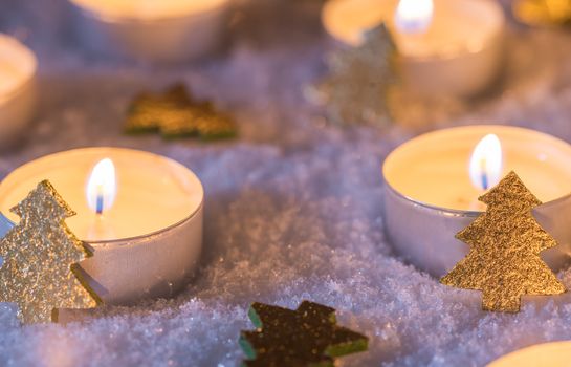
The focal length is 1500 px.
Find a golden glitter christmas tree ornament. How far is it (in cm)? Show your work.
Pixel: (505, 250)
Edges: (501, 310), (512, 172)
Span in pixels = sqrt((512 - 501)^2 + (310 - 172)^2) = 138 px
Real span ≈ 2.4 cm
Distance = focal length * real span / span in pixels = 1500 * 2.4 / 138 = 26.1 cm
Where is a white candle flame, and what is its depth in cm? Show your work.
Pixel: (486, 163)
Edges: (482, 190), (491, 134)
Span in pixels = sqrt((491 - 482)^2 + (190 - 134)^2) = 57 px
Real span ≈ 1.0 cm
Distance = focal length * real span / span in pixels = 1500 * 1.0 / 57 = 26.3 cm
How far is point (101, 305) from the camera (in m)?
0.258
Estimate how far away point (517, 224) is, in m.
0.260
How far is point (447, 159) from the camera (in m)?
0.294
